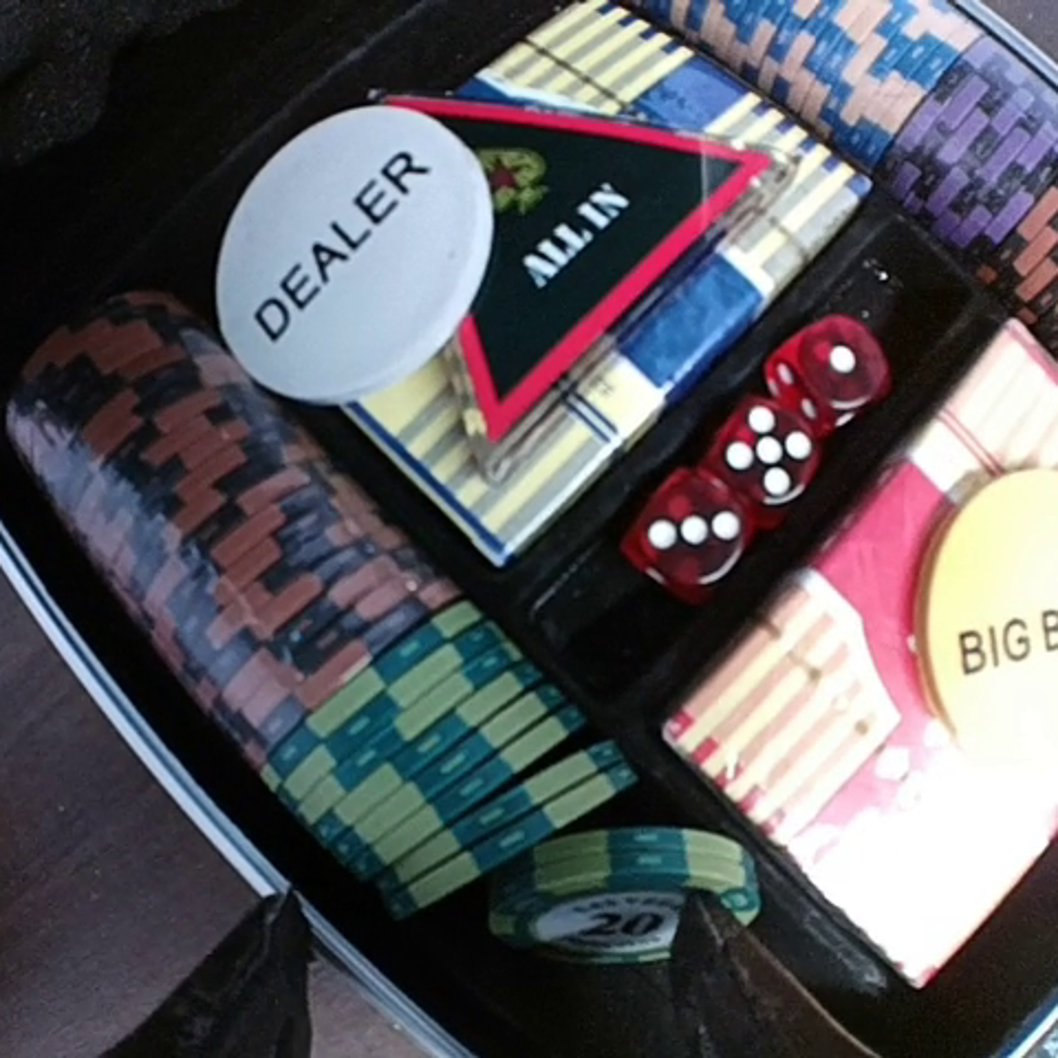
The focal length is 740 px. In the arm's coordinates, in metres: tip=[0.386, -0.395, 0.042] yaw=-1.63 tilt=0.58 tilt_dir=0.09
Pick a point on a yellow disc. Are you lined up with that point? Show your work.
Yellow disc: pixel (1032, 596)
Where the gripper would land: (492, 925)
Gap right in the picture ≈ 0.081 m
Gap up in the picture ≈ 0.046 m
Picture right, in the arm's axes = (cos(yaw), sin(yaw)) = (cos(-1.63), sin(-1.63)) = (-0.059, -0.998)
Picture up, in the arm's axes = (-sin(yaw), cos(yaw)) = (0.998, -0.059)
Move = gap right · picture right + gap up · picture up = 0.081 · (-0.059, -0.998) + 0.046 · (0.998, -0.059) = (0.041, -0.084) m
Target = tip + move = (0.386, -0.395) + (0.041, -0.084) = (0.427, -0.479) m
Length of the move = √(0.041² + (-0.084)²) = 0.093 m
Lined up (within 0.02 m)? 0.093 ≥ 0.02, so no
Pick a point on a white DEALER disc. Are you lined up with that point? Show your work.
White DEALER disc: pixel (358, 243)
Where the gripper would land: (492, 925)
Gap right in the picture ≈ -0.019 m
Gap up in the picture ≈ 0.097 m
Picture right, in the arm's axes = (cos(yaw), sin(yaw)) = (cos(-1.63), sin(-1.63)) = (-0.059, -0.998)
Picture up, in the arm's axes = (-sin(yaw), cos(yaw)) = (0.998, -0.059)
Move = gap right · picture right + gap up · picture up = -0.019 · (-0.059, -0.998) + 0.097 · (0.998, -0.059) = (0.098, 0.013) m
Target = tip + move = (0.386, -0.395) + (0.098, 0.013) = (0.484, -0.382) m
Length of the move = √(0.098² + 0.013²) = 0.099 m
Lined up (within 0.02 m)? 0.099 ≥ 0.02, so no
